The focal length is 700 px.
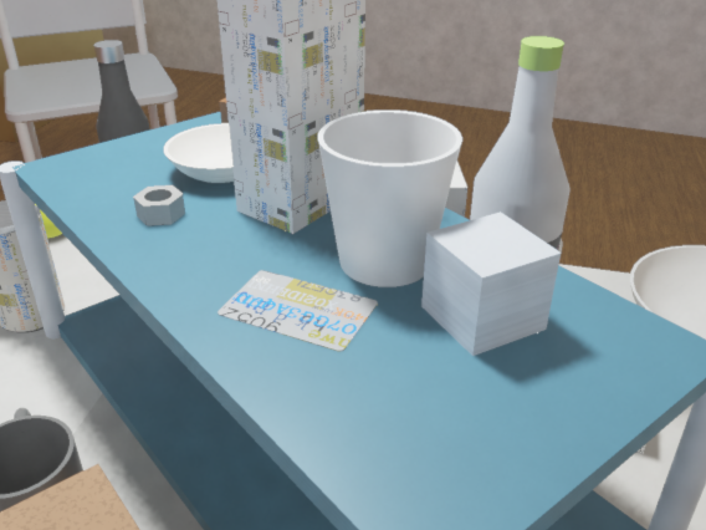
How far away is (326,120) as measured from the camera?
1.633 ft

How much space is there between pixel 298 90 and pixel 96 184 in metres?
0.218

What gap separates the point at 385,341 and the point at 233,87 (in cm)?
20.9

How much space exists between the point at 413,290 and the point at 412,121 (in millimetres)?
112

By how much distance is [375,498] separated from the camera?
31.5 centimetres

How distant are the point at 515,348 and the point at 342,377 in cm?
10.2

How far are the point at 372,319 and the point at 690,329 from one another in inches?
17.17

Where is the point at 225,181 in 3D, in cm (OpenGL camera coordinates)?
(-10.4, 6.8, -56.9)

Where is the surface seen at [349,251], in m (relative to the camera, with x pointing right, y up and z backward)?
(-0.002, 0.008, -0.449)

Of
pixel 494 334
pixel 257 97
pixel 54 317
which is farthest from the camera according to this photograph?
pixel 54 317

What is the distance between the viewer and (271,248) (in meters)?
0.495

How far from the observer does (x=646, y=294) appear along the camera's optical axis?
736mm

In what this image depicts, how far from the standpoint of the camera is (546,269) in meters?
0.391

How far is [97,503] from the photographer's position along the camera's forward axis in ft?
1.441

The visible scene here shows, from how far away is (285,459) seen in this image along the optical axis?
0.340 meters

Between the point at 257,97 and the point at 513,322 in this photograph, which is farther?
the point at 257,97

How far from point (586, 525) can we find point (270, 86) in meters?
0.376

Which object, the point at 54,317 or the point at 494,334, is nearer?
the point at 494,334

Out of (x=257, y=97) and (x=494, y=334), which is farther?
(x=257, y=97)

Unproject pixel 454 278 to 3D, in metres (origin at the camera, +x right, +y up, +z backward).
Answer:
(0.057, -0.007, -0.395)

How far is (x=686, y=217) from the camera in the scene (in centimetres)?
225.2

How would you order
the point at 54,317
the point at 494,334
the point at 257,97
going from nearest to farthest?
the point at 494,334 < the point at 257,97 < the point at 54,317

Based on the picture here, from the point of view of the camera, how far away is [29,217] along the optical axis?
0.627 meters
